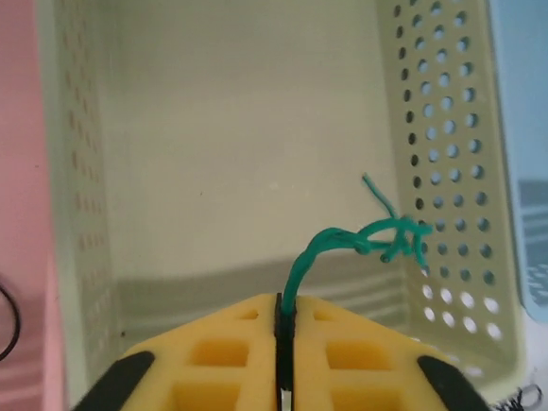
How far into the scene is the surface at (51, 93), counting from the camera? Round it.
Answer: 12 centimetres
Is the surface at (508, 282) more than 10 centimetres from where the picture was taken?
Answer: yes
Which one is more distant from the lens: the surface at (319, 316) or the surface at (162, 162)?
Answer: the surface at (162, 162)
